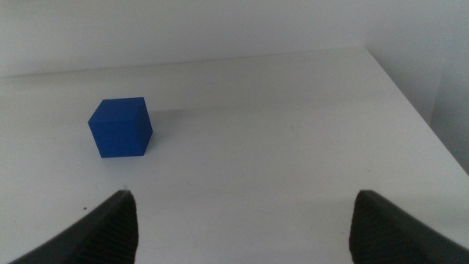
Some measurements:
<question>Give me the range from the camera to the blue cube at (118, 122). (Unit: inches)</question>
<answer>15.3</answer>
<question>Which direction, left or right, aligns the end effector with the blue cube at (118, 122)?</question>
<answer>left</answer>
